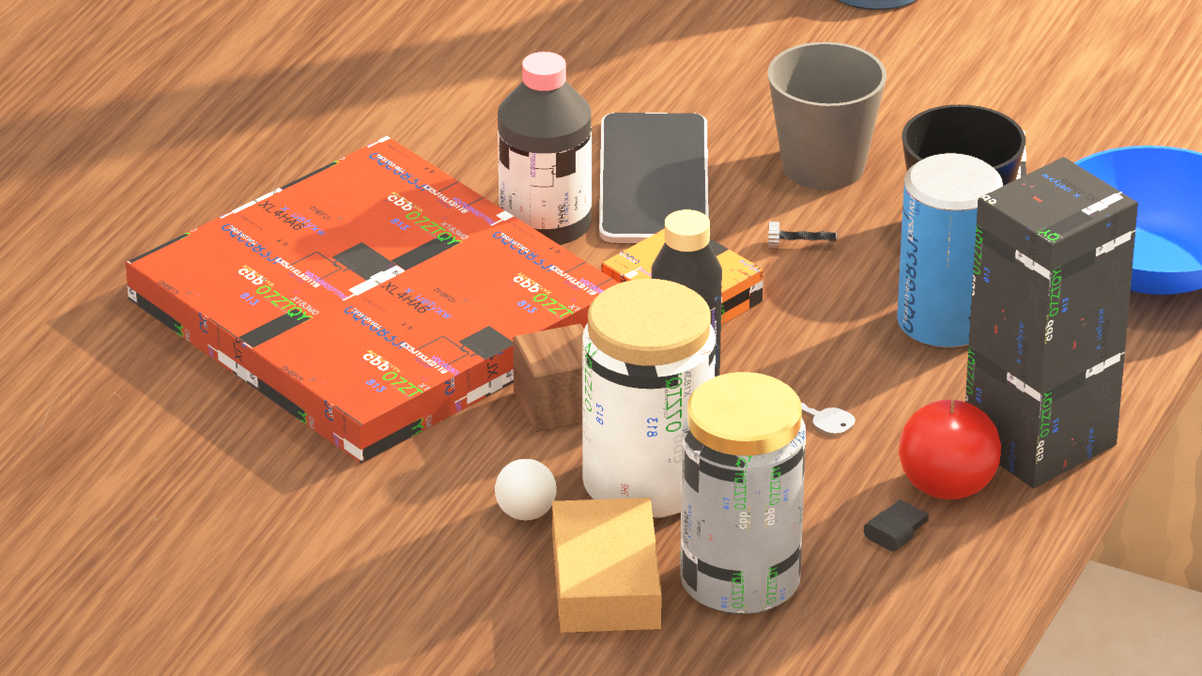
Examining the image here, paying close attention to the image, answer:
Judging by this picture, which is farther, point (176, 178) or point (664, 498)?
point (176, 178)

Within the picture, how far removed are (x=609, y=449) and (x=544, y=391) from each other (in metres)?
0.104

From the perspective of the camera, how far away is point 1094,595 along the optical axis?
4.063 metres

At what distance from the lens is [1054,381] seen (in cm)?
281.8

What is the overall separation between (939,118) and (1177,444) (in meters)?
0.976

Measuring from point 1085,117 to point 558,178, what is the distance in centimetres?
42.5

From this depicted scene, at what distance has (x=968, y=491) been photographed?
282.9 cm

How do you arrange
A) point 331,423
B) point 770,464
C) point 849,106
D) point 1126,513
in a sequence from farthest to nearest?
point 1126,513 > point 849,106 > point 331,423 > point 770,464

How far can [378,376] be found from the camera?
2.906m

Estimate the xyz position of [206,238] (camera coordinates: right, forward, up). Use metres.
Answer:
(-0.274, 3.036, 0.069)

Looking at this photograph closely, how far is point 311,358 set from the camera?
2922mm

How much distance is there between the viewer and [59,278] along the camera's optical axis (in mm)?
3054

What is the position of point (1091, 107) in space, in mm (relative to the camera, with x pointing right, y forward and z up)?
(363, 3233, 171)

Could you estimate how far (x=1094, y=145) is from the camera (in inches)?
125.63

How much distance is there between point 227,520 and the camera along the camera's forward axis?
2.833 metres

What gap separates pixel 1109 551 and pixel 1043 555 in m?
1.299

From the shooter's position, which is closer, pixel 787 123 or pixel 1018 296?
pixel 1018 296

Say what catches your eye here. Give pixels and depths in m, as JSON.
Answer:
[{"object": "cup", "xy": [825, 111], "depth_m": 3.091}, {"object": "jar", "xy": [742, 493], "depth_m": 2.692}]
